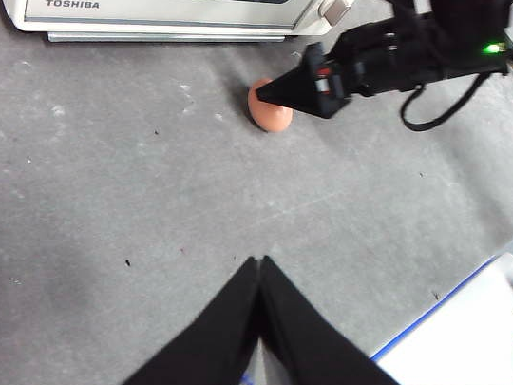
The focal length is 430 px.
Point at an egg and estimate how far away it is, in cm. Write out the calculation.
Pixel: (267, 112)
Edges: (251, 87), (283, 129)
Apparent size = sqrt((283 - 251)^2 + (129 - 87)^2) = 53 px
Real size: about 5.5 cm
Distance from the camera = focal length * real size / apparent size = 430 * 5.5 / 53 = 44.6 cm
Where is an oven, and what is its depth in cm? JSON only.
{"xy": [64, 2], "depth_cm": 33.7}
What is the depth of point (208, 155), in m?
0.402
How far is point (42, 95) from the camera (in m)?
0.349
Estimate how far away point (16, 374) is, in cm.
25.1
